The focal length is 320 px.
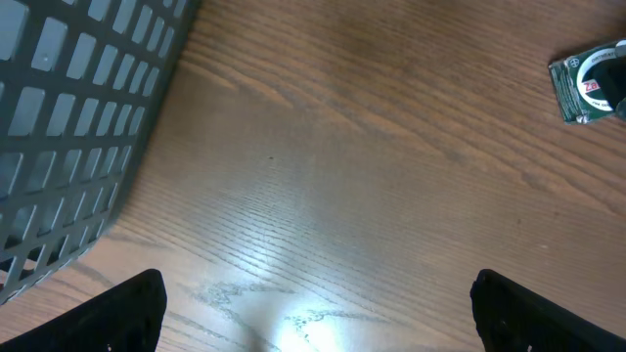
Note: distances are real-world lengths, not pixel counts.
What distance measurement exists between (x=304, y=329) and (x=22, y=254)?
0.253m

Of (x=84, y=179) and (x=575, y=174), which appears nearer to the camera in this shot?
(x=84, y=179)

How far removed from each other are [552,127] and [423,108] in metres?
0.130

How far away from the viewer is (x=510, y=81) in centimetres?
31.1

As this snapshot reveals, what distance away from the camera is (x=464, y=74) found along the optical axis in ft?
1.025

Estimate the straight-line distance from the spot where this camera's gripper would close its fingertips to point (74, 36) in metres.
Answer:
0.183

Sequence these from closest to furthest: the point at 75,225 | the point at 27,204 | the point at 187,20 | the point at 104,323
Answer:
the point at 104,323, the point at 27,204, the point at 75,225, the point at 187,20

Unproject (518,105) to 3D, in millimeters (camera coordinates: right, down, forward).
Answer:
(202, -71, 313)

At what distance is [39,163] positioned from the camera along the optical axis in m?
0.182

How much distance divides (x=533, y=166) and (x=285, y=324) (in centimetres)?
30.5

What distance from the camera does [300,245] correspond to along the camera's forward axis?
1.095ft

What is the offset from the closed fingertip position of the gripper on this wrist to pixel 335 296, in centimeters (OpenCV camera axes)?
(2.3, 9.4, 24.2)

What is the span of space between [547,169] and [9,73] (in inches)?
16.24

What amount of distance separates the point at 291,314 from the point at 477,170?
0.245 m

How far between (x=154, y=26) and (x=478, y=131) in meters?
0.304

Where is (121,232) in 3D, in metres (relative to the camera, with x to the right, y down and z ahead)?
(-0.209, 0.060, 0.340)

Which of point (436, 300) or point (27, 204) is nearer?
point (27, 204)

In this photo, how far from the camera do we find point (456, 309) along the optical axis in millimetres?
333

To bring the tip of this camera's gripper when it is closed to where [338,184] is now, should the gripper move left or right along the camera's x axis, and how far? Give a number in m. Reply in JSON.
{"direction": "right", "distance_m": 0.025}

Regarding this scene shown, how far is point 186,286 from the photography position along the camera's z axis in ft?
1.124

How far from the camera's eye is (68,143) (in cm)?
20.0

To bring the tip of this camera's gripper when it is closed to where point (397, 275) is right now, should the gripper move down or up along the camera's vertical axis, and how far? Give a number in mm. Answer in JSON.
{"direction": "down", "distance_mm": 70}

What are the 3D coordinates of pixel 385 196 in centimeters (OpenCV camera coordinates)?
(7.2, 2.0, 32.6)

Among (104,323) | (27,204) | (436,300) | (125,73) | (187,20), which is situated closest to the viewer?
(104,323)

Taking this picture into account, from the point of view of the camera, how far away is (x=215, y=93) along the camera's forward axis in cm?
32.3

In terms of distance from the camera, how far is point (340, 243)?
33.2cm

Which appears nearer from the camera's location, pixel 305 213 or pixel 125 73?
pixel 125 73
